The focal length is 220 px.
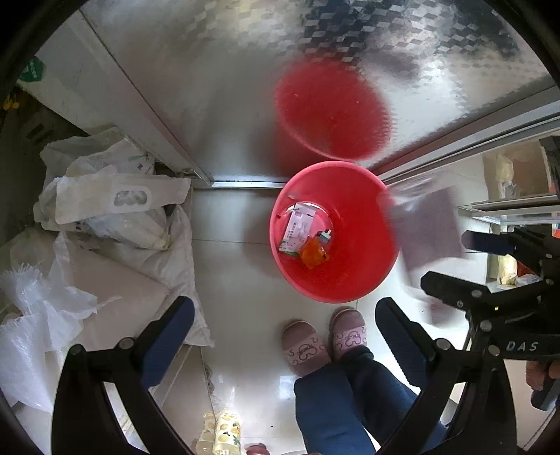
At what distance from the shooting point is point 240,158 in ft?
1.00

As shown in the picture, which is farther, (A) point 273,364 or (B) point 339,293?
(A) point 273,364

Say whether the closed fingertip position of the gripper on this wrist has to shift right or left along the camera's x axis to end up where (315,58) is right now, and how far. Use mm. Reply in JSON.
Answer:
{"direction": "right", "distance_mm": 21}

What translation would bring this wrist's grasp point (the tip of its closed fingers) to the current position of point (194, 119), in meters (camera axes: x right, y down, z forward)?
(-0.089, -0.151, 0.049)

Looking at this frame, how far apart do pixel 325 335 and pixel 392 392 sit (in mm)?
271

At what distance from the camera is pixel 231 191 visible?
520mm

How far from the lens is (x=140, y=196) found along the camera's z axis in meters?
0.26

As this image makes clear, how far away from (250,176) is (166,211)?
183 mm

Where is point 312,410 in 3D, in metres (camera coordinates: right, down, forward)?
(0.065, 0.395, 0.361)

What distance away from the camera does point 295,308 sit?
21.49 inches

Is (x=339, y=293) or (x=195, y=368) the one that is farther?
(x=195, y=368)

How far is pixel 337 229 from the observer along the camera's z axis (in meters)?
0.52

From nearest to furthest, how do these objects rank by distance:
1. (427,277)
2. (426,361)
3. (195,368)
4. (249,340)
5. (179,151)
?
(426,361) → (427,277) → (179,151) → (195,368) → (249,340)

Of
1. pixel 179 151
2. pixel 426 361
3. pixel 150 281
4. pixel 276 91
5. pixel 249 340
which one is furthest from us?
pixel 249 340

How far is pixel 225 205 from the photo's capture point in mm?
519

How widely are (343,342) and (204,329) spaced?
14.43 inches

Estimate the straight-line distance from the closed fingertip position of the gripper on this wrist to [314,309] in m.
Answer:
0.46

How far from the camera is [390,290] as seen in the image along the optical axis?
0.58 meters

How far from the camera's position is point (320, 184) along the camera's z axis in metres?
0.38

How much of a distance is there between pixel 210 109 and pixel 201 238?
1.294 feet

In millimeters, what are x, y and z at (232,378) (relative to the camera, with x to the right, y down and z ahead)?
(-152, 427, 522)

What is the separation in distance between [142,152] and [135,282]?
21.1 cm

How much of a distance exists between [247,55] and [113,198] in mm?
246

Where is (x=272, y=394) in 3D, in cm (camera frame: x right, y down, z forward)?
(-3.4, 50.5, 53.9)

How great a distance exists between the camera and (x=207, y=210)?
51.4 centimetres

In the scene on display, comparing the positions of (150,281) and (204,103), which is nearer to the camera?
(204,103)

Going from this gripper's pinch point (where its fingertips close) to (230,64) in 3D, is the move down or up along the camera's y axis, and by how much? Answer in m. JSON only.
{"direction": "up", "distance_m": 0.151}
